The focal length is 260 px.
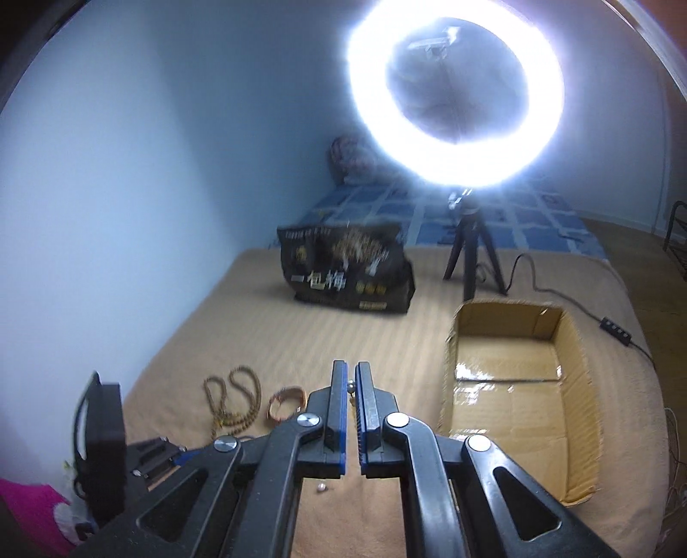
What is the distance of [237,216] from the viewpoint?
698mm

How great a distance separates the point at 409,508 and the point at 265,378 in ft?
1.23

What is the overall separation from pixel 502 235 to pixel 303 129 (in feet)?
2.76

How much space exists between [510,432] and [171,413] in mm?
515

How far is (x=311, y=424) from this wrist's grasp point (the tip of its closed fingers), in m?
0.05

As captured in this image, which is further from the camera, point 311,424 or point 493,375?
point 493,375

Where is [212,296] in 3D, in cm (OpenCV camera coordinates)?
(-34.6, -0.6, 62.3)

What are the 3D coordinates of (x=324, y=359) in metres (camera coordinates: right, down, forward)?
(-0.033, 0.092, 0.396)

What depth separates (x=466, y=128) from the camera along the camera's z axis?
0.810 feet

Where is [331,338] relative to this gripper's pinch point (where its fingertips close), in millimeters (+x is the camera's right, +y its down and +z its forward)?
(-24, 27, 297)

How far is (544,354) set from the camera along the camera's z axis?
0.947 feet

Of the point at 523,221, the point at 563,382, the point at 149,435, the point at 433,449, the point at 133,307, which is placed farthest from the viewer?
the point at 523,221

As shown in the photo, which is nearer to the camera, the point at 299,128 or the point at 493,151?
the point at 493,151

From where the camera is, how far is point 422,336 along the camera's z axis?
1.268 ft

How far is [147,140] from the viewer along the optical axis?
0.39 meters

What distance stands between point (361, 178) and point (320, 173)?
0.596 ft

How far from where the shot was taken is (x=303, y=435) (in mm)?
74

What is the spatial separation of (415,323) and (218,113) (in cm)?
74.8

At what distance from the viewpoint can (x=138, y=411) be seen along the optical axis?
37.0 centimetres

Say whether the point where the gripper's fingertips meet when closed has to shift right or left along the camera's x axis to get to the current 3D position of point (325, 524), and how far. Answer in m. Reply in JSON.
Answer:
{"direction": "left", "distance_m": 0.023}

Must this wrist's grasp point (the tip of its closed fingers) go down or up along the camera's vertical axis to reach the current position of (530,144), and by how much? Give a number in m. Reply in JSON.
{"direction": "up", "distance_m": 0.211}

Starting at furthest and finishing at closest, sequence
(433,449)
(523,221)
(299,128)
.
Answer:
(299,128)
(523,221)
(433,449)

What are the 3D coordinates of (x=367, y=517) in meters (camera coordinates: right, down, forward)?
(0.023, 0.229, 0.206)

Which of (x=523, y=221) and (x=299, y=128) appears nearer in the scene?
(x=523, y=221)

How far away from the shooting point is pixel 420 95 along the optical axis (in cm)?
24.7

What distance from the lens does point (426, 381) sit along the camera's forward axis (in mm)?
325

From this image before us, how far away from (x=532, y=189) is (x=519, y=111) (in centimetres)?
84.7
